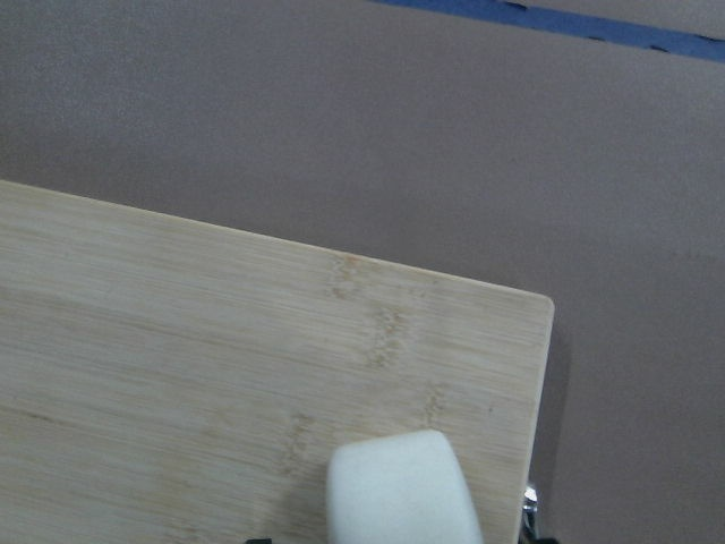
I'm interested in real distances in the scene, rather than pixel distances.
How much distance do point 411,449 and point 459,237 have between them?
0.08 meters

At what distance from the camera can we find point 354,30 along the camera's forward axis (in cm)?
20.6

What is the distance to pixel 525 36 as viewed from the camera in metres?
0.20

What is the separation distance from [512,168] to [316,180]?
0.07m

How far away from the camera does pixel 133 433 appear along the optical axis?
16.6cm

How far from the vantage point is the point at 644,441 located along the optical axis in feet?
0.58

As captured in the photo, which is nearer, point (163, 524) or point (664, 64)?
point (163, 524)

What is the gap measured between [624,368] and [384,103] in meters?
0.13

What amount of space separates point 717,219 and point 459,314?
0.10 m

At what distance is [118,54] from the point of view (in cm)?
20.7

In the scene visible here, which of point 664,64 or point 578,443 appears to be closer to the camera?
point 578,443

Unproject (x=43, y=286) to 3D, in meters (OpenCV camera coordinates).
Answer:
(-0.106, 0.004, 0.174)

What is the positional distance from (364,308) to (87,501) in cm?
10.5

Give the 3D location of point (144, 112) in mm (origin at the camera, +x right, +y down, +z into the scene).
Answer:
(-84, -62, 202)

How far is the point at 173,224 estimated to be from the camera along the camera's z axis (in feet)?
0.58

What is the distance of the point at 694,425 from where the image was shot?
177 mm

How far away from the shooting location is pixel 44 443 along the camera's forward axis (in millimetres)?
166

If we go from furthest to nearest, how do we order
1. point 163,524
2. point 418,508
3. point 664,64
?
1. point 664,64
2. point 163,524
3. point 418,508

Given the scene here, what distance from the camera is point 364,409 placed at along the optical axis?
0.17 m

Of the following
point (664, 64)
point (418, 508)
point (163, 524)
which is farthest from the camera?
point (664, 64)

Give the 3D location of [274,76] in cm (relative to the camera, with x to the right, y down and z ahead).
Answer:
(-3.4, -7.6, 20.3)

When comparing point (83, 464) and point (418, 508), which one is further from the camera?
point (83, 464)

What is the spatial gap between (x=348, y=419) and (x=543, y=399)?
0.07 m
